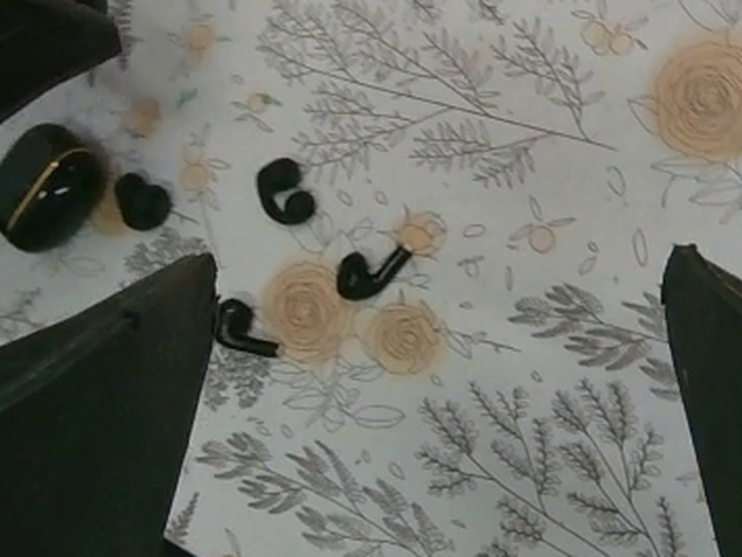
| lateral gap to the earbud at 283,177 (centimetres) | 6.4 to the left |
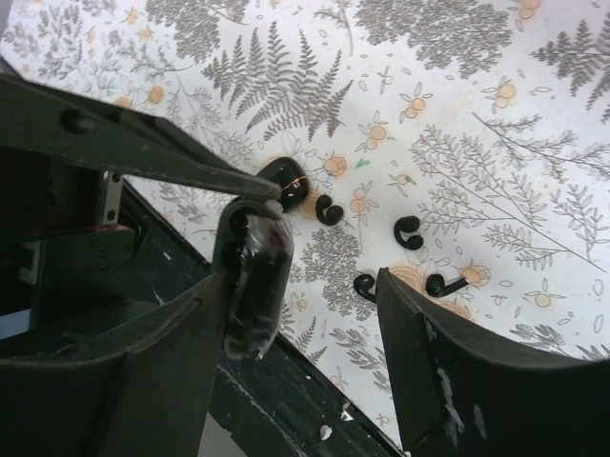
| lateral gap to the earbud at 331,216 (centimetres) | 2.2 to the right |
